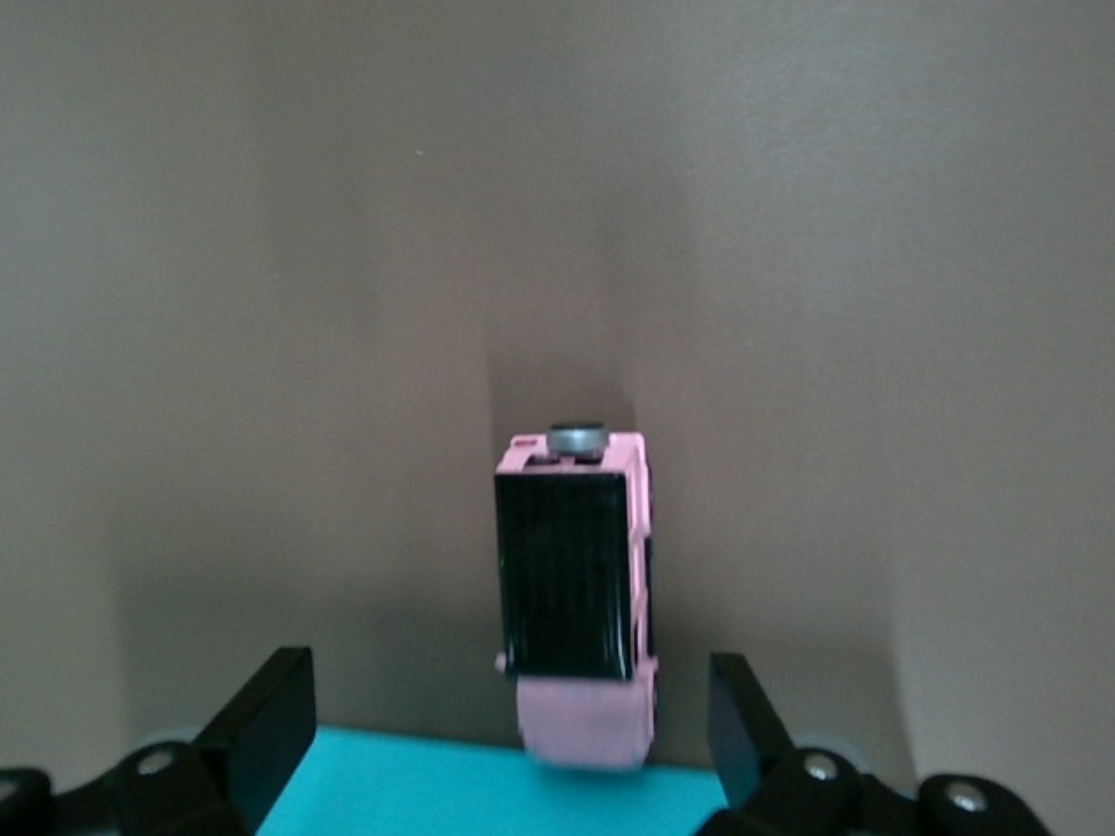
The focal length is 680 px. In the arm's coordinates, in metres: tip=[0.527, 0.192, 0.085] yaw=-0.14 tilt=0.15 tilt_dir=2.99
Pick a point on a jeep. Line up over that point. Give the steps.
Jeep: at (575, 593)
Spot straight below the gripper: (533, 629)
Offset right in the image ≈ 0.012 m
Offset up in the image ≈ 0.011 m
Image right, in the arm's axes = (cos(yaw), sin(yaw)) = (cos(-0.14), sin(-0.14)) = (0.990, -0.140)
Image up, in the arm's axes = (-sin(yaw), cos(yaw)) = (0.140, 0.990)
Move = offset right * image right + offset up * image up = 0.012 * (0.990, -0.140) + 0.011 * (0.140, 0.990) = (0.013, 0.009) m
Goal = tip + move = (0.527, 0.192) + (0.013, 0.009) = (0.540, 0.201) m
Distance to move = sqrt(0.013^2 + 0.009^2) = 0.016 m
Lined up before moving (within 0.02 m)? 0.016 < 0.02, so yes
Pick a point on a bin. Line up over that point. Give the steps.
Bin: at (434, 786)
Spot straight below the gripper: (533, 629)
Offset right in the image ≈ -0.040 m
Offset up in the image ≈ -0.071 m
Image right, in the arm's axes = (cos(yaw), sin(yaw)) = (cos(-0.14), sin(-0.14)) = (0.990, -0.140)
Image up, in the arm's axes = (-sin(yaw), cos(yaw)) = (0.140, 0.990)
Move = offset right * image right + offset up * image up = -0.040 * (0.990, -0.140) + (-0.071) * (0.140, 0.990) = (-0.050, -0.065) m
Goal = tip + move = (0.527, 0.192) + (-0.050, -0.065) = (0.477, 0.127) m
Distance to move = sqrt((-0.050)^2 + (-0.065)^2) = 0.082 m
Lined up before moving (within 0.02 m)? 0.082 >= 0.02, so no
